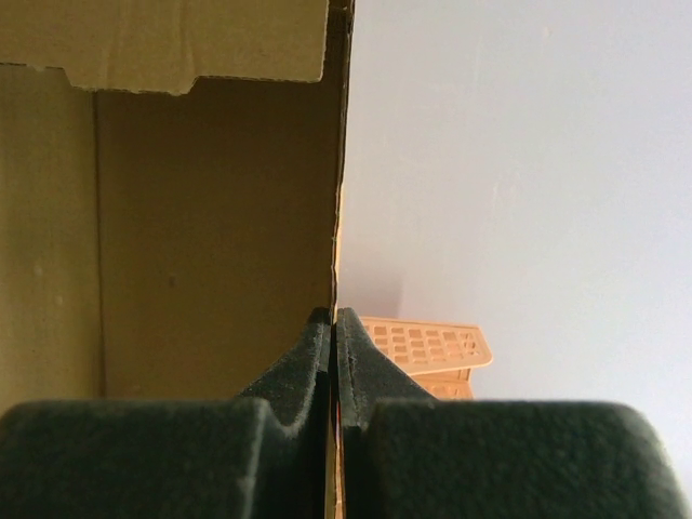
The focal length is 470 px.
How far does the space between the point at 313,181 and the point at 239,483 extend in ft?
0.467

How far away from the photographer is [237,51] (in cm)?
9.8

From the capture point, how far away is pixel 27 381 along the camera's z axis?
0.150 m

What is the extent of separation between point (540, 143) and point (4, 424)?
62.6 centimetres

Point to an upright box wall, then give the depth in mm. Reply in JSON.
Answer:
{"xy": [207, 216], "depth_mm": 173}

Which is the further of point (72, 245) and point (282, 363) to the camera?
point (72, 245)

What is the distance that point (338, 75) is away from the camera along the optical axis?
0.154 m

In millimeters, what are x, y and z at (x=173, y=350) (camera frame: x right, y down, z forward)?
(-68, 36, 184)

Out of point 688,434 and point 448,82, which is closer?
point 448,82

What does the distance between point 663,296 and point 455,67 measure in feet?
1.406

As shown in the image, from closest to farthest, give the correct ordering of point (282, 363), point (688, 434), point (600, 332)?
point (282, 363), point (600, 332), point (688, 434)

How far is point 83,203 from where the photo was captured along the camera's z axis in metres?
0.167

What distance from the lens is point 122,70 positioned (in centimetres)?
9.8

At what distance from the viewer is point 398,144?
581 mm

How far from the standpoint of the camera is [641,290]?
2.128 feet

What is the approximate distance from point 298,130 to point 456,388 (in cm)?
52.5

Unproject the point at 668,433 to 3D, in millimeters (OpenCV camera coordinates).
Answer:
(507, 273, 735)

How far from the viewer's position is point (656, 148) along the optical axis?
22.89 inches
